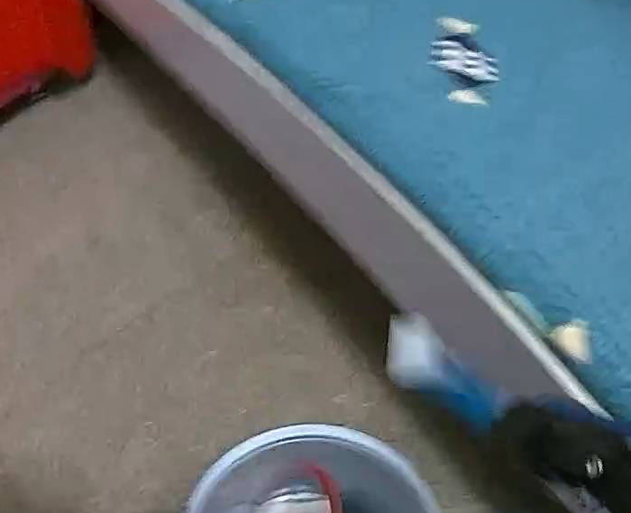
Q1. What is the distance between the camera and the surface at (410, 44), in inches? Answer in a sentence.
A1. The surface at (410, 44) appears at a camera distance of 23 inches.

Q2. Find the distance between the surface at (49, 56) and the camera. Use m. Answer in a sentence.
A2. The distance from the camera to the surface at (49, 56) is 1.00 metres.

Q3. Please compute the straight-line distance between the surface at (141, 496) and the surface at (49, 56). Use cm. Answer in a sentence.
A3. Going straight from the surface at (141, 496) to the surface at (49, 56) covers 87 centimetres.

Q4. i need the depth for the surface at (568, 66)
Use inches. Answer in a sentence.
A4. The surface at (568, 66) is at a depth of 24 inches.

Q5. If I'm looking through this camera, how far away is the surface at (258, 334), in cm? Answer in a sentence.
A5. The range from the camera to the surface at (258, 334) is 84 centimetres.

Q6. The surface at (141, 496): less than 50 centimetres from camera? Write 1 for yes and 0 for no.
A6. 0

